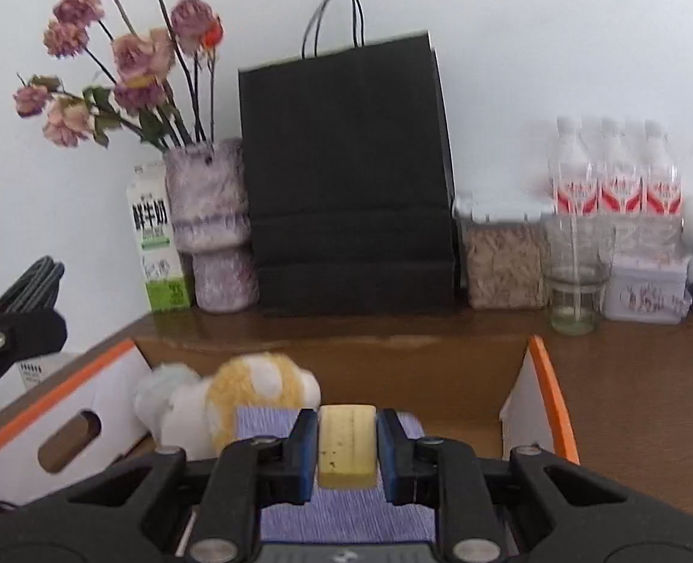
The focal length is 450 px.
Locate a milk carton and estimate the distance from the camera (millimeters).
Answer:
(157, 253), 645 millimeters

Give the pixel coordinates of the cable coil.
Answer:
[34,283]

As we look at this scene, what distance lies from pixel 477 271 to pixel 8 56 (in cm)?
113.6

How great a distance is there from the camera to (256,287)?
63.9 cm

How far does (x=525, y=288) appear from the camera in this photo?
49.0 cm

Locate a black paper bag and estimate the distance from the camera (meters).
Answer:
(347, 180), 0.513 meters

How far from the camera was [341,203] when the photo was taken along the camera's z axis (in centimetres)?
52.2

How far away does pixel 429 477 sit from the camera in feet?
0.287

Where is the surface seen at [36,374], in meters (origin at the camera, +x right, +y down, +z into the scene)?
(-0.889, 0.250, 1.038)

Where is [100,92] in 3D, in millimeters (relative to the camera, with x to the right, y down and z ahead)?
(-358, -284, 544)

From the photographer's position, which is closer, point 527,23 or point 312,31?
point 527,23

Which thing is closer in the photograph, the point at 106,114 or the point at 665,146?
the point at 665,146

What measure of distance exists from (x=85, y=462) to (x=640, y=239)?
62.4cm

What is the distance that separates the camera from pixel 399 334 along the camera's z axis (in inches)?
19.14

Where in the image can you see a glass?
(578, 289)

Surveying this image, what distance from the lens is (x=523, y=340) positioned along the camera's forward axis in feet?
0.902

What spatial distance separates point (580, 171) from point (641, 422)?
1.078 ft

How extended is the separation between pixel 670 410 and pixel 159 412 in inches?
15.16

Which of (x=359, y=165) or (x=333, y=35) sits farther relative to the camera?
(x=333, y=35)

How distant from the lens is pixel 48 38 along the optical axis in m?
0.461

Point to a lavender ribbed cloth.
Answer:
(347, 518)

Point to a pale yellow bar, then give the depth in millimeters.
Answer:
(347, 445), 114 millimeters

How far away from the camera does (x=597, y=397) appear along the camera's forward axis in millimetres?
311
